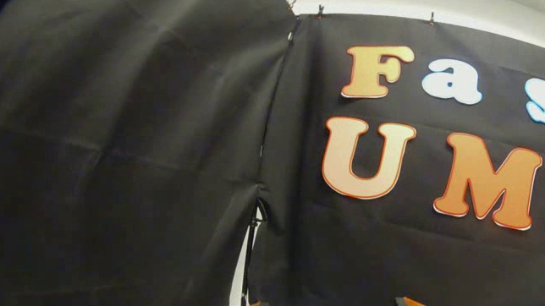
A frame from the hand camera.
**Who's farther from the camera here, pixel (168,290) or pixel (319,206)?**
pixel (319,206)

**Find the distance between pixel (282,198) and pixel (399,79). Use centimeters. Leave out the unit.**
81.5

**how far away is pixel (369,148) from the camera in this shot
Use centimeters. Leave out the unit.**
106.1

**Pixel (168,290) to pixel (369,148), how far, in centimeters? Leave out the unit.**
101.5

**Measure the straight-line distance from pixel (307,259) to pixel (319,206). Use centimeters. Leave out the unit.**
27.8

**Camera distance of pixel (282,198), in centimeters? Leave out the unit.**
121.9

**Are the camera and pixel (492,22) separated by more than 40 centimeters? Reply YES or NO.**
YES

